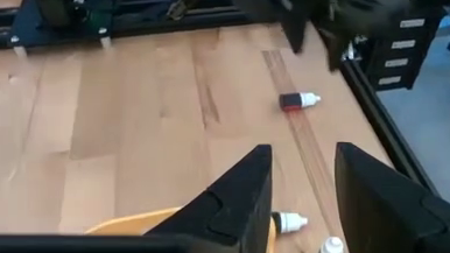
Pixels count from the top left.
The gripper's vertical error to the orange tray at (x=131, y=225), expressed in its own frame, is 12.0 cm down.
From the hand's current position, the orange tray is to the left.
